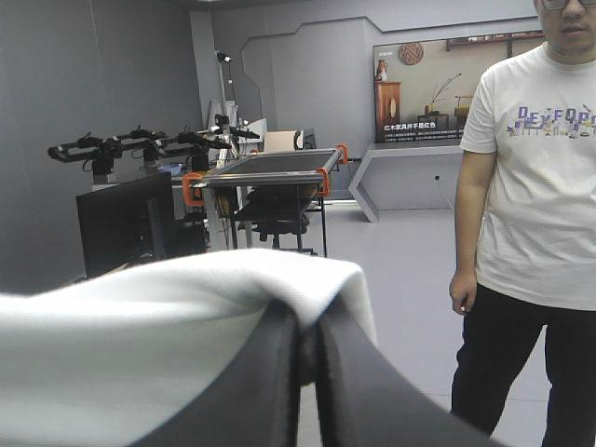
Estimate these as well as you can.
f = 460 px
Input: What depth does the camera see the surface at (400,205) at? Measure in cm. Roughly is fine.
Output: 485 centimetres
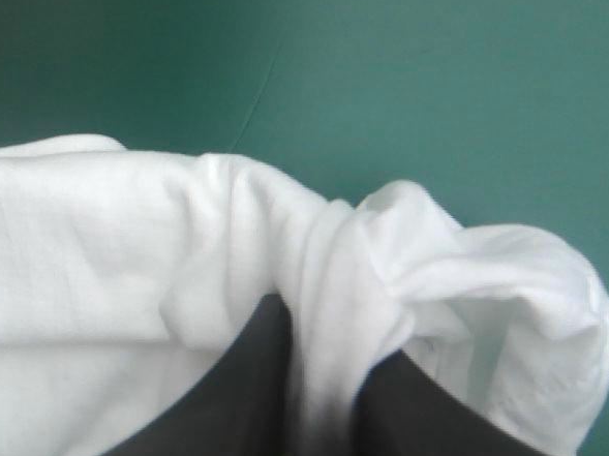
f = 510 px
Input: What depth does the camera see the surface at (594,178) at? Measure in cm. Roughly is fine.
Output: 16 centimetres
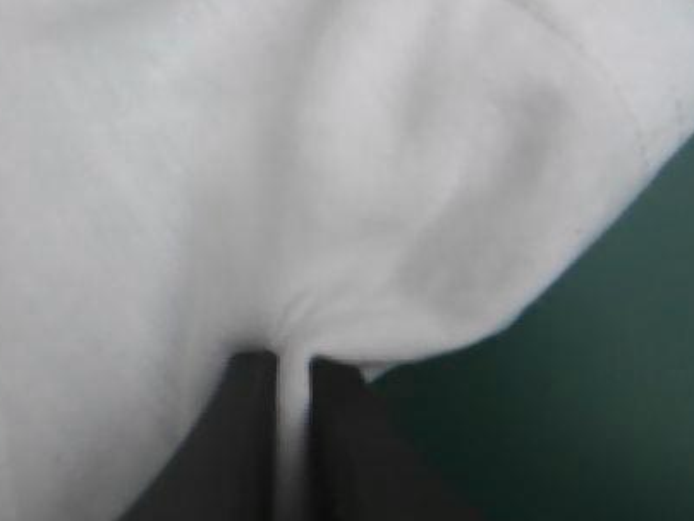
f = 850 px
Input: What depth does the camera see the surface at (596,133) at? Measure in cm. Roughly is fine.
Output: 12 centimetres
